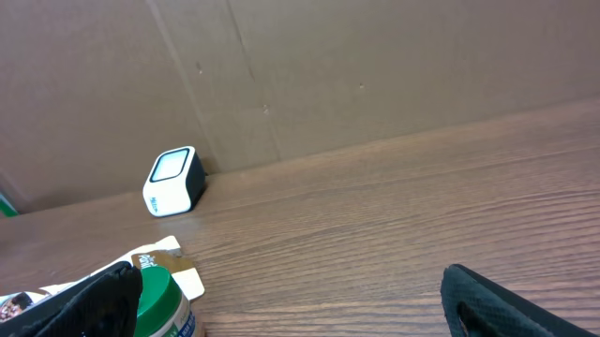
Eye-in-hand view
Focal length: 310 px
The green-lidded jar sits 10.0 in from the camera.
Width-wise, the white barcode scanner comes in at 4.6 in.
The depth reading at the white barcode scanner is 21.5 in.
